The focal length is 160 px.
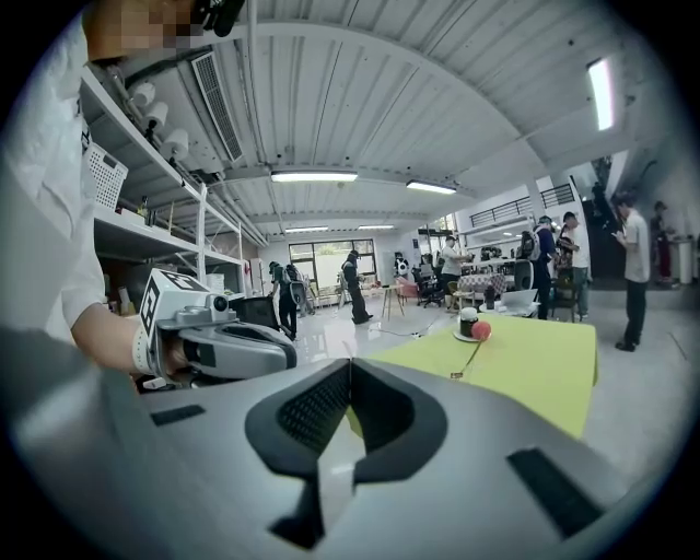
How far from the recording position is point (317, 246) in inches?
159.19

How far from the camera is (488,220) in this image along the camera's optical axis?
368.7cm

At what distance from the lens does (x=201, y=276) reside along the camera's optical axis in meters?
0.742

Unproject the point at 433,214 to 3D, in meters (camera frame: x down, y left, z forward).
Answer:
(-1.581, -2.117, 3.872)

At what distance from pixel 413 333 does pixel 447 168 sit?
8.425 ft

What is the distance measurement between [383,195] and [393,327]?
2.406 metres

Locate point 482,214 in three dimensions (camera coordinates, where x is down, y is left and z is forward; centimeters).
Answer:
(-170.7, -366.2, 374.1)

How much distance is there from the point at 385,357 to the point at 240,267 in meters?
1.530

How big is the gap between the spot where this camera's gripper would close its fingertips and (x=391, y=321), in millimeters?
3001

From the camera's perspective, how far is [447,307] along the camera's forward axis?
9.150 feet

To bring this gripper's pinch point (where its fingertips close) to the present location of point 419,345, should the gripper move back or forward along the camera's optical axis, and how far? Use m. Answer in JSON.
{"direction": "forward", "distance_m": 0.454}

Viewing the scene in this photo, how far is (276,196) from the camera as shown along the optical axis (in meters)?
2.443

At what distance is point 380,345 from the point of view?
2025 mm

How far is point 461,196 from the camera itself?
2.817 metres

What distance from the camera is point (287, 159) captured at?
5.337ft

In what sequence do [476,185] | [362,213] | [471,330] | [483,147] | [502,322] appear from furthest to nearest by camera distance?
[362,213]
[476,185]
[483,147]
[502,322]
[471,330]

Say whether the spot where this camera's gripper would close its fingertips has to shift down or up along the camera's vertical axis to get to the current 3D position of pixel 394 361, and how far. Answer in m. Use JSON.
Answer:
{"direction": "down", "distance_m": 0.220}

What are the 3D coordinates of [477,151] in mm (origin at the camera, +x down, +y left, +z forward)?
(-1687, -1700, 1583)

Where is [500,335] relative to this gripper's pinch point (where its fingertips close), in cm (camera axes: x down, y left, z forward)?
(16.1, -54.1, 34.8)

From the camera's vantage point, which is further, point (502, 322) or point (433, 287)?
point (433, 287)

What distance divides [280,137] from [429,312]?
3512 mm

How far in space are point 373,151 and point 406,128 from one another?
49.5cm

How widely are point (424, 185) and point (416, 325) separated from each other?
2167mm

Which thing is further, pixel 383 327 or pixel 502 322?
pixel 383 327

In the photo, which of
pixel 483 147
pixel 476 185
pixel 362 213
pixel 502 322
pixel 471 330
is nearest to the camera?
pixel 471 330

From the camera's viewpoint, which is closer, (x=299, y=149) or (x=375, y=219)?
(x=299, y=149)

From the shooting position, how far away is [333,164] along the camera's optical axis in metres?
1.910
